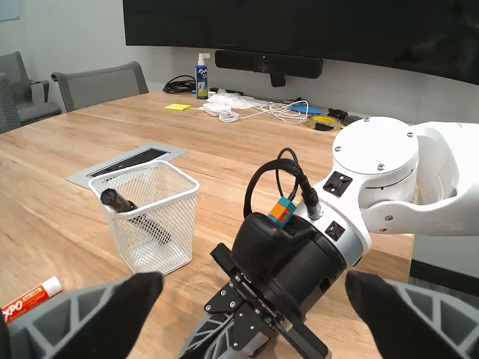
(1) A hand reaching in from which edge of the photo is less likely to knock the pen holder at pixel (154,234), right or left?
Solution: Right
(2) Which side of the pen holder at pixel (154,234) would you tap to send it away from the middle of the picture, right or left?
Solution: Right
